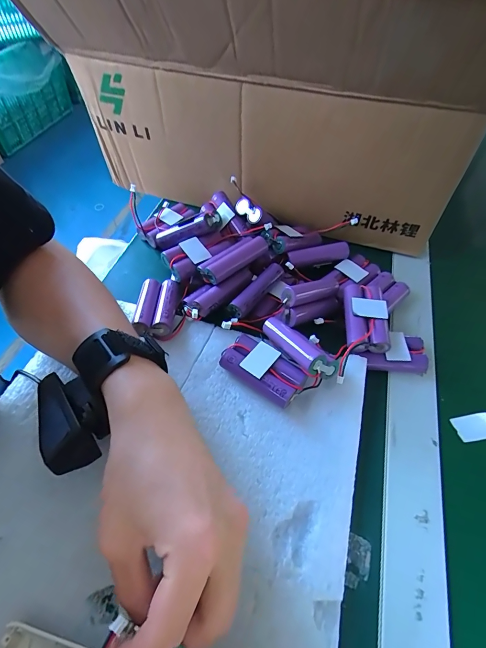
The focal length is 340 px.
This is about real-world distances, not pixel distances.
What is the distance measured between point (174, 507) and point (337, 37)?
1.009 ft

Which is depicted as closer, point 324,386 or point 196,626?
point 196,626

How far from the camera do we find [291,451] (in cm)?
25.4

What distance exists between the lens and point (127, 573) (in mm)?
166

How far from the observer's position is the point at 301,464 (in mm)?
248

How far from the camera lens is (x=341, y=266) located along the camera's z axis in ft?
1.18

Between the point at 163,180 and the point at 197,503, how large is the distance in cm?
37.4

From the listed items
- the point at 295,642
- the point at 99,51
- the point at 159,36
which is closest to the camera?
the point at 295,642

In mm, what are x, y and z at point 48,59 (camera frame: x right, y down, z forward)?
(-1053, -1433, 1849)

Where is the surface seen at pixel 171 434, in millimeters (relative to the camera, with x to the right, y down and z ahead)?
(-39, 60, 187)

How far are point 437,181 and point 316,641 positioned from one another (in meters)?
0.43

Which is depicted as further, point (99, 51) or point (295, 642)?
point (99, 51)

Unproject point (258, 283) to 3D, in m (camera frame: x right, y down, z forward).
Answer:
(0.014, -0.038, 0.325)

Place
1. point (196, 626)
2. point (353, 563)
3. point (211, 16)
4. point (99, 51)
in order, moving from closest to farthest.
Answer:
point (196, 626) < point (353, 563) < point (211, 16) < point (99, 51)

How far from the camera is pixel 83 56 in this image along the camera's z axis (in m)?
0.33

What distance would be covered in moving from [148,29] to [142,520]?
349mm

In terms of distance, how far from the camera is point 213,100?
324 millimetres

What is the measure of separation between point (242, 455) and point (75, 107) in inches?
96.98

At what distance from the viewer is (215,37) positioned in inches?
10.53

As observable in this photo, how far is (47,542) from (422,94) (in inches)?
16.05

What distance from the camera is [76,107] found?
2.03 meters

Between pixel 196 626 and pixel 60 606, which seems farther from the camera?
pixel 60 606

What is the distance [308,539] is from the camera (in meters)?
0.22
